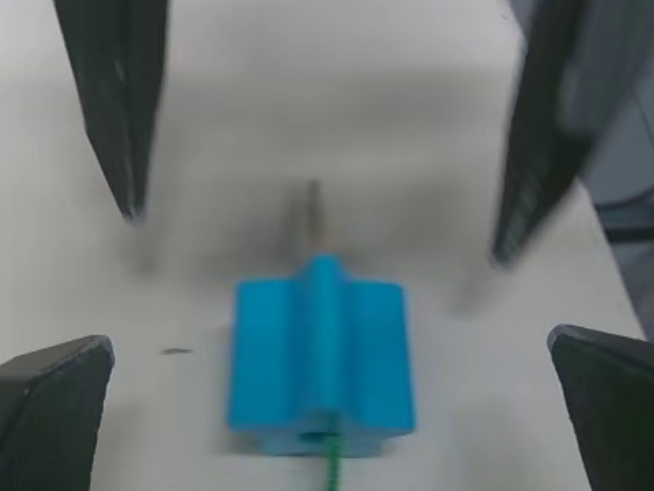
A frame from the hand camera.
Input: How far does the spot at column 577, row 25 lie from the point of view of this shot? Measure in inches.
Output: 4.1
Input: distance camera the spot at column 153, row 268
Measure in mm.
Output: 145
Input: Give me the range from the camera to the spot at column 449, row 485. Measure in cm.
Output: 12.4
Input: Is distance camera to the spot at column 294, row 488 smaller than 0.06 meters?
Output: no
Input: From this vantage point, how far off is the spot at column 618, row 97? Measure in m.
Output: 0.108
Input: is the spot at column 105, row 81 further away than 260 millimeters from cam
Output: no
